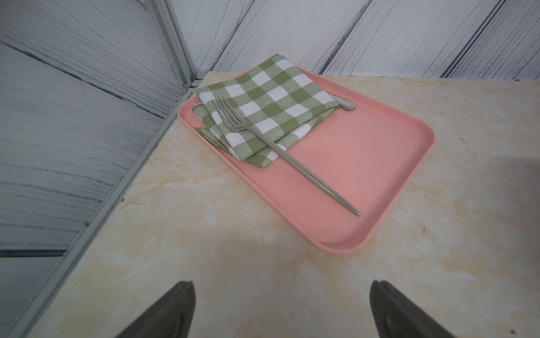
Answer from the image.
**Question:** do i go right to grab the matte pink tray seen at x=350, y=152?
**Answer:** yes

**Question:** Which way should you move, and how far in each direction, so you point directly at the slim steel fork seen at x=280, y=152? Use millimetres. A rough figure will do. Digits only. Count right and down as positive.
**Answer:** +8, -10

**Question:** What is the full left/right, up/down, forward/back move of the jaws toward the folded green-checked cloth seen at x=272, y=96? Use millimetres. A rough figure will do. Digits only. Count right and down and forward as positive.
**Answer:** -3, -60, +240

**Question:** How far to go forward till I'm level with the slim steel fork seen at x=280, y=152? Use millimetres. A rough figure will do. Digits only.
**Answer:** 147

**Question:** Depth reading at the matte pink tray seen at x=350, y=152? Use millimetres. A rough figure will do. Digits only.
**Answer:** 230

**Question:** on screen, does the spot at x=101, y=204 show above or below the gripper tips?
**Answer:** above

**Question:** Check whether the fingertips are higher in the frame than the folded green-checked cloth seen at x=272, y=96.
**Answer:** no

